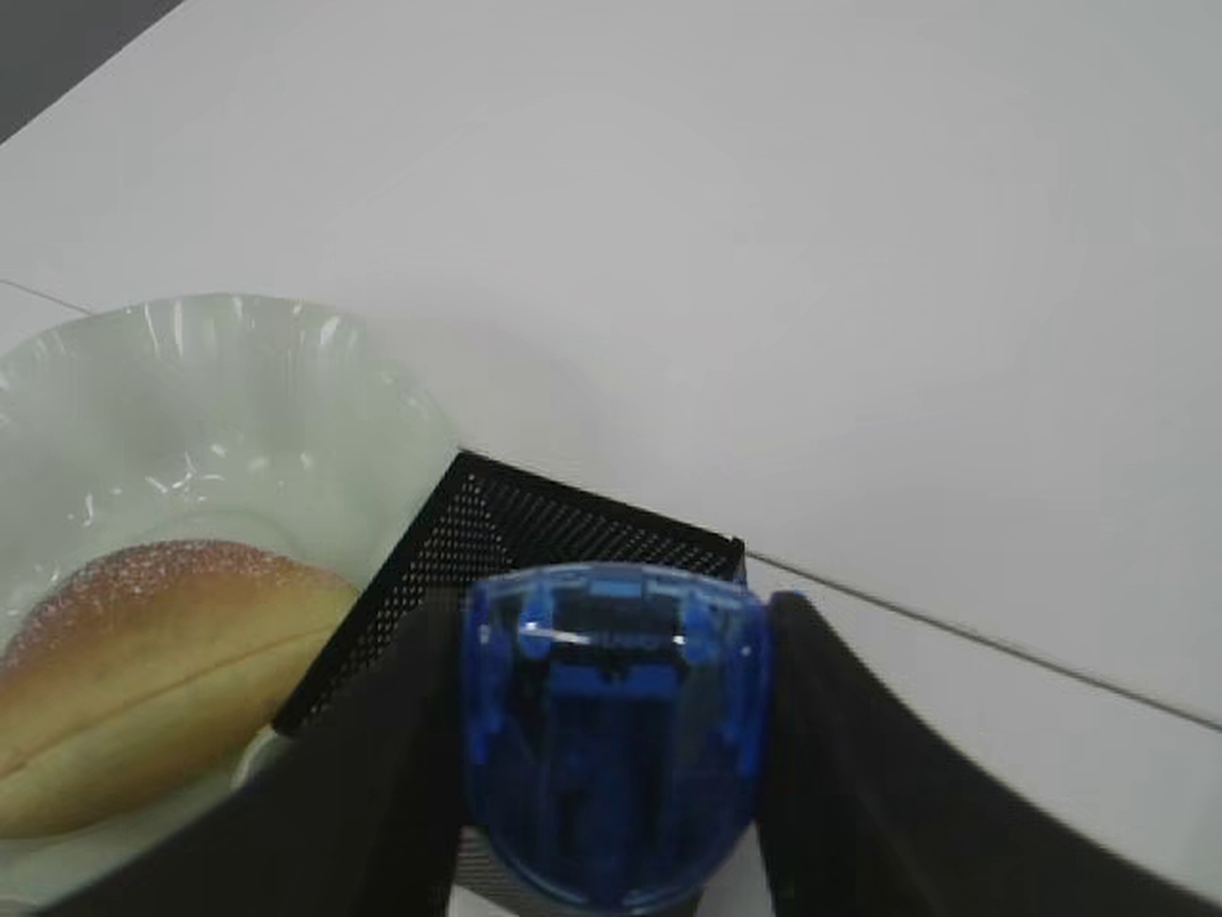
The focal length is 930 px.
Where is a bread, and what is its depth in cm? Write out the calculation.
Location: (144, 660)
Edge pixels: (100, 558), (207, 772)
Size in pixels = √((207 - 100)² + (772 - 558)²) = 239 px
Real size ≈ 6.9 cm
Depth = focal length × real size / size in pixels = 930 × 6.9 / 239 = 26.8 cm
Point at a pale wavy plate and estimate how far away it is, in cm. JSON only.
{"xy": [212, 383], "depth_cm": 36.0}
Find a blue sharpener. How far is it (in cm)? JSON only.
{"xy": [615, 734], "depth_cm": 10.5}
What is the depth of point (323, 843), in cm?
6.8
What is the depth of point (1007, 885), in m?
0.062
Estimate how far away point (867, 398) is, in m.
0.347
